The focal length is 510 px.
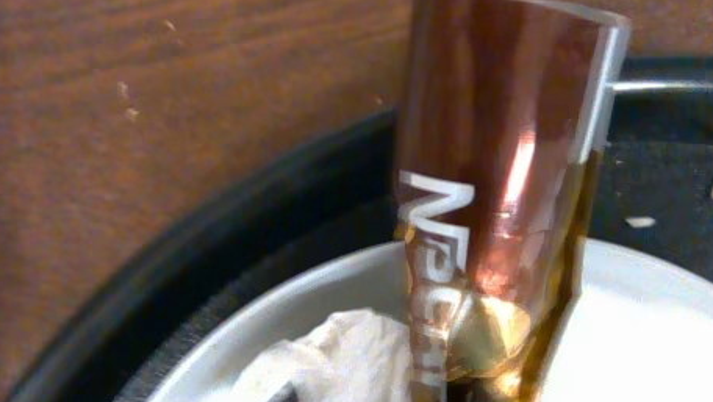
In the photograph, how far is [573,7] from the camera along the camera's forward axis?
130 mm

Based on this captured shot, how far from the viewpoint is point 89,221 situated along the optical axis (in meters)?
0.139

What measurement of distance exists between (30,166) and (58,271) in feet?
0.094

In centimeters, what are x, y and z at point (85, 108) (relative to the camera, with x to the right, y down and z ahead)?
(-7.1, -2.4, 14.0)

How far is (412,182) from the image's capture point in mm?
89

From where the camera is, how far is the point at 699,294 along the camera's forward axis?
0.104 metres

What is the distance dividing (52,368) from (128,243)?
0.035m

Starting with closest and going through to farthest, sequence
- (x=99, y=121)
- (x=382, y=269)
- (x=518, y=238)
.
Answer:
(x=518, y=238)
(x=382, y=269)
(x=99, y=121)

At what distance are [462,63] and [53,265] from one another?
0.120 m

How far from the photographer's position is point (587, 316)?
0.389 ft

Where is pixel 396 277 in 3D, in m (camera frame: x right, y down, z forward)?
(0.009, 0.016, 0.107)

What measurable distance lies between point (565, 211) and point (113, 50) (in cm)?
12.1

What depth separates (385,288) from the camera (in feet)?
0.353

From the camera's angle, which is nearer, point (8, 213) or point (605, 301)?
point (605, 301)

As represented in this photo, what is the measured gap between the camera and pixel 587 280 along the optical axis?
11.2 centimetres

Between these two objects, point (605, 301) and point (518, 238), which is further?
point (605, 301)

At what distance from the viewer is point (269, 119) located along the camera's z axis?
0.447 ft

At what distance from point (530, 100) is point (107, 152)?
0.111 m

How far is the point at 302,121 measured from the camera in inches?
5.33

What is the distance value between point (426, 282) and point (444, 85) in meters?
0.034

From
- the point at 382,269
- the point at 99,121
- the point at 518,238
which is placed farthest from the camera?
the point at 99,121

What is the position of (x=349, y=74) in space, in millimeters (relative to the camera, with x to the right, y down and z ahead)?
(-2, -33, 135)

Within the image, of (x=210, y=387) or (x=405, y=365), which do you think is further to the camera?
(x=210, y=387)
